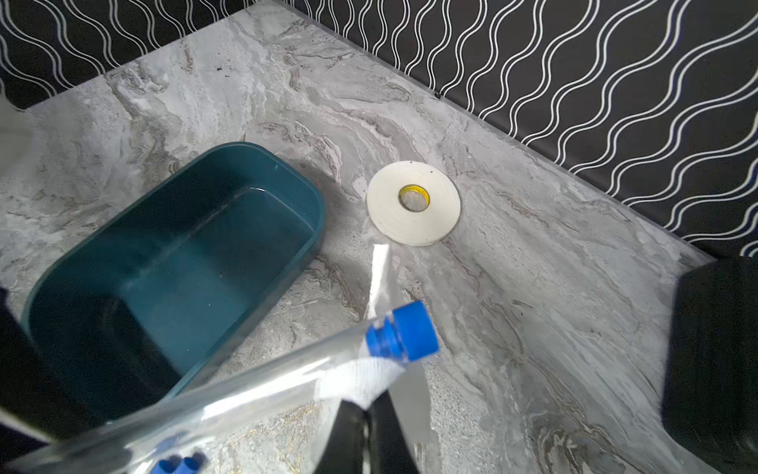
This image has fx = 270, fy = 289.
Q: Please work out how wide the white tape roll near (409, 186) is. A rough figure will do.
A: Maybe 5 inches.
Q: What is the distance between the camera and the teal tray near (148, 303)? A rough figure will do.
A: 11 inches.
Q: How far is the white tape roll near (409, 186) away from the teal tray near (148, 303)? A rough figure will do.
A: 13 inches
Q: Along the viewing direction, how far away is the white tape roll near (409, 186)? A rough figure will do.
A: I'd estimate 14 inches.
